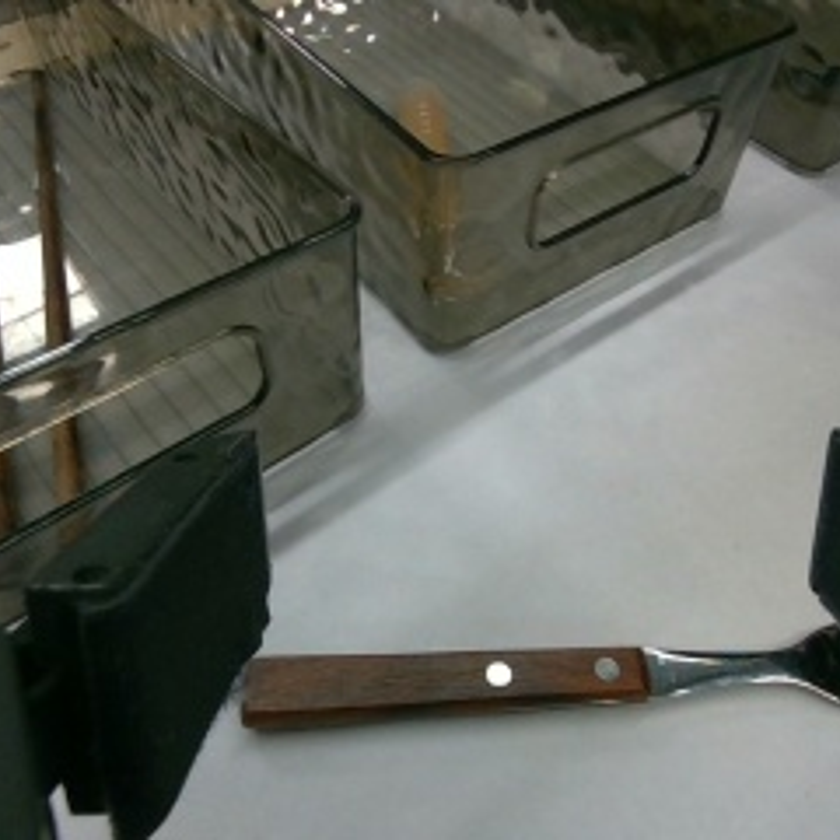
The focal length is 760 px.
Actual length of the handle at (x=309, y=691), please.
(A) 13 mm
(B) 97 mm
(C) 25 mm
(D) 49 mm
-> B
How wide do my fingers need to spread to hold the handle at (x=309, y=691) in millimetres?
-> 14 mm.
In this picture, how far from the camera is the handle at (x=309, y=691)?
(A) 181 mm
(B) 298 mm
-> A
